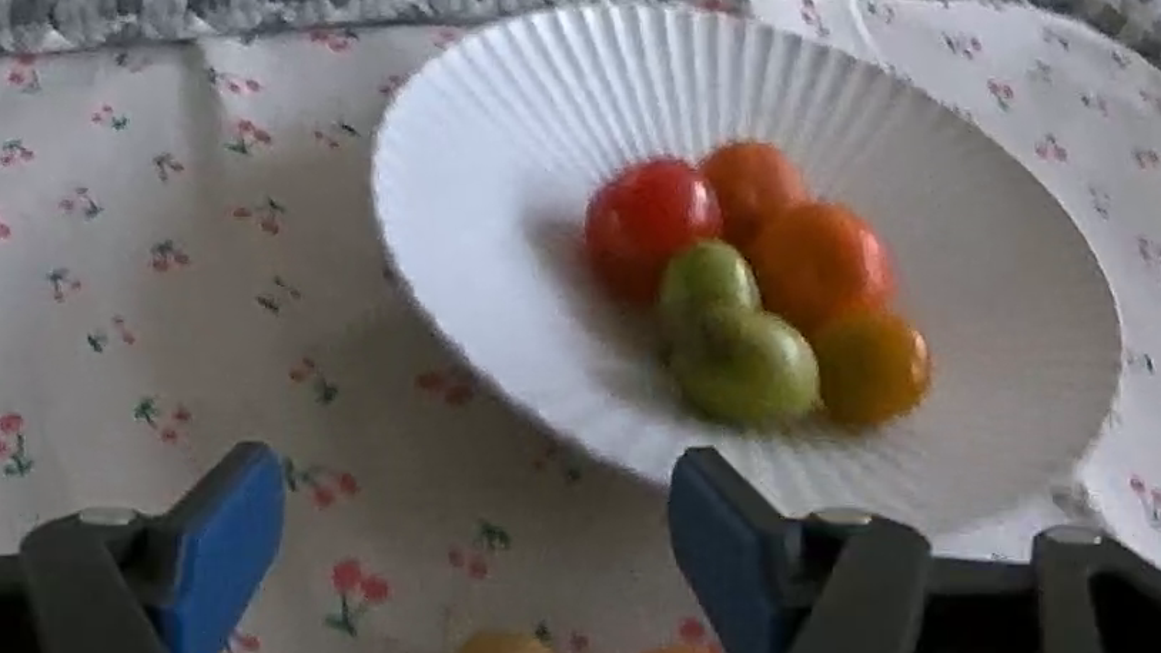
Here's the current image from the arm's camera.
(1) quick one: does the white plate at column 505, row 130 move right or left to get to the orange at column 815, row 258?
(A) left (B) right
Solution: (B) right
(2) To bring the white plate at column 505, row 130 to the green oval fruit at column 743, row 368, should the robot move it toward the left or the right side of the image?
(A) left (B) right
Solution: (B) right
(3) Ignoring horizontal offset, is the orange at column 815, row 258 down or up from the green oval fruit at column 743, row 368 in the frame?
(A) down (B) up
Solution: (B) up
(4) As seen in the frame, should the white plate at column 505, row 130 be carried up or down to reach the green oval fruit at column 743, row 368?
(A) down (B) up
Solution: (A) down
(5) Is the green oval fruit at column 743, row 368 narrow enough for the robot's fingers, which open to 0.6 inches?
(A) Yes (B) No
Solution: (B) No
